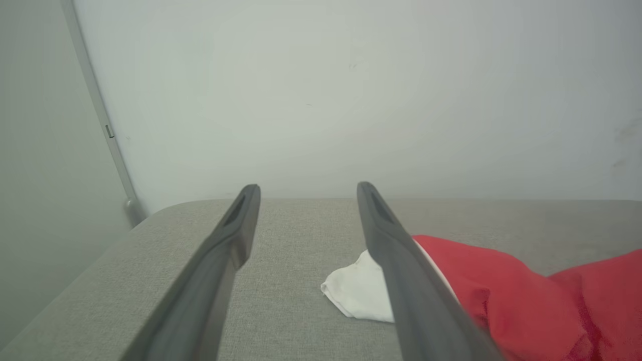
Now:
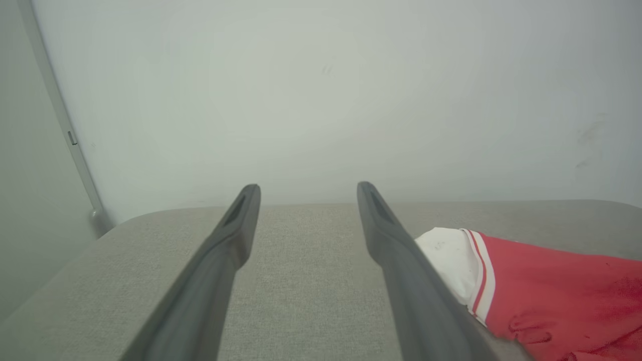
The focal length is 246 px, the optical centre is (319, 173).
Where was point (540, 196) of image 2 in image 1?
[562, 196]
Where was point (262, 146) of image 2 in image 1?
[283, 141]
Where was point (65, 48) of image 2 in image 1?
[103, 49]
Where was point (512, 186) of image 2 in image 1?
[533, 185]
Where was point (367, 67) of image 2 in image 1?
[387, 65]
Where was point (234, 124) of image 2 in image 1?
[257, 120]
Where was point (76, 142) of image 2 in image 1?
[113, 135]
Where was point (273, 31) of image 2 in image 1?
[296, 31]
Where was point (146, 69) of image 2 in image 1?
[177, 69]
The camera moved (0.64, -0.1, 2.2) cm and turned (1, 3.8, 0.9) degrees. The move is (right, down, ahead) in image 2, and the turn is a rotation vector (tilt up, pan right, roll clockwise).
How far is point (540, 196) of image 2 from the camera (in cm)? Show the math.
In image 1: (562, 196)
Lens distortion: too large to triangulate
Estimated depth ≈ 70.3 cm
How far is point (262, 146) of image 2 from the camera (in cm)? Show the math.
In image 1: (283, 141)
Lens distortion: small
With the camera's turn undone = (283, 141) rotated by (-1, -3.8, -0.9) degrees = (266, 146)
Disparity in x = 266 - 262 = 4 px, too small to triangulate
Estimated depth ≈ 62.6 cm
